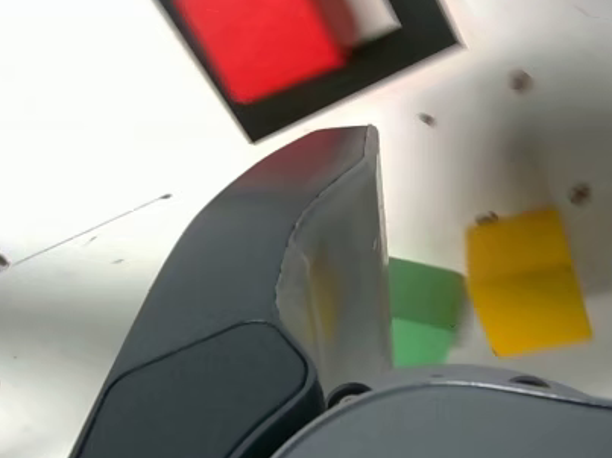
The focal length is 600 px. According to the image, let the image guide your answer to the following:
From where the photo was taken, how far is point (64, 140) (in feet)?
0.908

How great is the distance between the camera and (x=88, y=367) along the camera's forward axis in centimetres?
36.5

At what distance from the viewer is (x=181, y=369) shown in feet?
0.245

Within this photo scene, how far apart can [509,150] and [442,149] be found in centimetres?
2.7

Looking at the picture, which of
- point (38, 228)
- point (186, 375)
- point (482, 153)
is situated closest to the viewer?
point (186, 375)

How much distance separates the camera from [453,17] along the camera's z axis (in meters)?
0.206

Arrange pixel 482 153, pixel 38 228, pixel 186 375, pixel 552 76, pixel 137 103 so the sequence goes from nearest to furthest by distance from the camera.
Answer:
pixel 186 375 → pixel 552 76 → pixel 482 153 → pixel 137 103 → pixel 38 228

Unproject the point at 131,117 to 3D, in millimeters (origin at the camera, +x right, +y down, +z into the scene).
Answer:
(-75, -48, 262)

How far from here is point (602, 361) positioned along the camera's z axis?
27.9 centimetres

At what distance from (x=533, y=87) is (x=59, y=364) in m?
0.307

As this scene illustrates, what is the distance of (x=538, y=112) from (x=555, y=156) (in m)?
0.021

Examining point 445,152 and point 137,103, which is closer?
point 445,152

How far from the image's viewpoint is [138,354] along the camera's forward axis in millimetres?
78

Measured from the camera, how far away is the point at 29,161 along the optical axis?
0.946 feet

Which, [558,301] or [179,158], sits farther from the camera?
[179,158]

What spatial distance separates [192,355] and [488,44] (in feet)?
0.578

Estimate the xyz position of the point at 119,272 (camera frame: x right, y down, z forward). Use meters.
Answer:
(-0.094, 0.021, 0.316)

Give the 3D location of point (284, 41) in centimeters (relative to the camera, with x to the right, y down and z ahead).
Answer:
(-0.7, -5.9, 18.5)

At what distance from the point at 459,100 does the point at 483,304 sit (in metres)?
0.080

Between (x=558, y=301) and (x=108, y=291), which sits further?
(x=108, y=291)

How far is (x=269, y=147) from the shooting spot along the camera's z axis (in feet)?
0.835

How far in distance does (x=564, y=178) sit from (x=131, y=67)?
183 mm

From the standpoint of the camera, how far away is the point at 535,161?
0.230m
